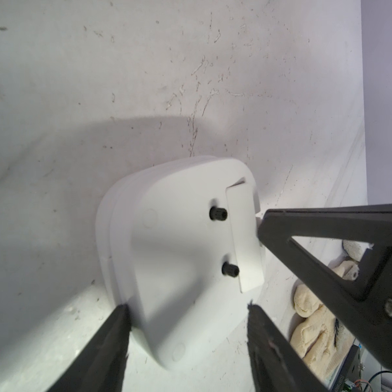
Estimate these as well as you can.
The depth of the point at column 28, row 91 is 4 inches.
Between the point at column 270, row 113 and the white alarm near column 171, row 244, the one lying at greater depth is the point at column 270, row 113.
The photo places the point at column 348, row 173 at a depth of 16 inches.
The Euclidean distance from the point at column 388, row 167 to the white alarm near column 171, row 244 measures 24 inches.
